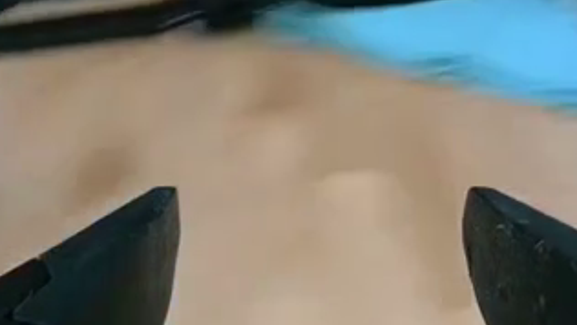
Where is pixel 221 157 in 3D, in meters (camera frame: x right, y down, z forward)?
(-0.052, -0.004, 0.460)

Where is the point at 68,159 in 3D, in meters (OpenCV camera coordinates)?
(-0.180, -0.003, 0.480)

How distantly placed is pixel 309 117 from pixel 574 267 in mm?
422

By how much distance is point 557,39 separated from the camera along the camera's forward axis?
0.538 m

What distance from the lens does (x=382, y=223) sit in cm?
38.2

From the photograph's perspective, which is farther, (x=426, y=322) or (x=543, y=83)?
(x=543, y=83)

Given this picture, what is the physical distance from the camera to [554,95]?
0.475 metres

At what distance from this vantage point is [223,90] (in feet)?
1.807

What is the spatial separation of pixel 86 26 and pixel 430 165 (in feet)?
1.503

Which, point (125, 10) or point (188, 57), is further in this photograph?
point (125, 10)

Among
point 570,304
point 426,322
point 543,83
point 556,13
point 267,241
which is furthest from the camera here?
point 556,13

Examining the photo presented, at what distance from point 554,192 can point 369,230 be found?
4.85 inches

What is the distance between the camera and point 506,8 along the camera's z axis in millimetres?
600

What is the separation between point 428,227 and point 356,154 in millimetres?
91

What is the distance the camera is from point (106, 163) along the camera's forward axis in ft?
1.540

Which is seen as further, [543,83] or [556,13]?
[556,13]

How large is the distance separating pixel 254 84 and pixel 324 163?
0.145 m

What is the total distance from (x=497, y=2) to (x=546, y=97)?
0.597 feet

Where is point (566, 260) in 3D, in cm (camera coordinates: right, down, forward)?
(3.6, 1.2, 7.8)

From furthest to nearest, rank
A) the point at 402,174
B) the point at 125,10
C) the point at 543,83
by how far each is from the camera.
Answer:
the point at 125,10, the point at 543,83, the point at 402,174

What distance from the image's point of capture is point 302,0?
25.81 inches

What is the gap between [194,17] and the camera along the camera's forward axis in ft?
2.210

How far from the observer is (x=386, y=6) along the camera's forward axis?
641 mm
